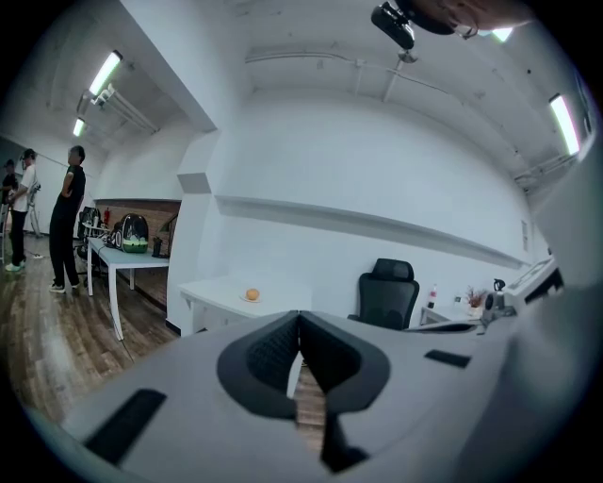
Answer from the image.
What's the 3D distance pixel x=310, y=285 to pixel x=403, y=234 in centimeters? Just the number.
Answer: 98.1
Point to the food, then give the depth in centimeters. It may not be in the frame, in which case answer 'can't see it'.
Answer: x=252, y=294, 77.0 cm
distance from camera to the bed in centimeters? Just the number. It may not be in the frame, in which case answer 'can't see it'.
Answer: can't see it
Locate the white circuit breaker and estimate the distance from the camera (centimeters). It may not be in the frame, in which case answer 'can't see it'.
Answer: can't see it
